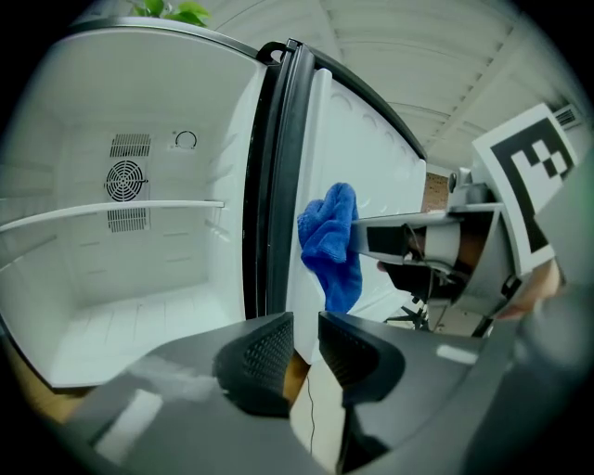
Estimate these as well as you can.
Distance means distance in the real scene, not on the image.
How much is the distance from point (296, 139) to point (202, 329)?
Approximately 31.3 centimetres.
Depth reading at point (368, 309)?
Around 27.8 centimetres.
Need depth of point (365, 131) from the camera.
Approximately 16.7 centimetres.
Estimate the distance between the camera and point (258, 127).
The depth is 13.0 centimetres.
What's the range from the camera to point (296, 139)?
Roughly 11.4 centimetres.
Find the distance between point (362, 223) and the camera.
That's 10.5 centimetres.
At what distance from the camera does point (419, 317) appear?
Estimated at 85.0 centimetres.
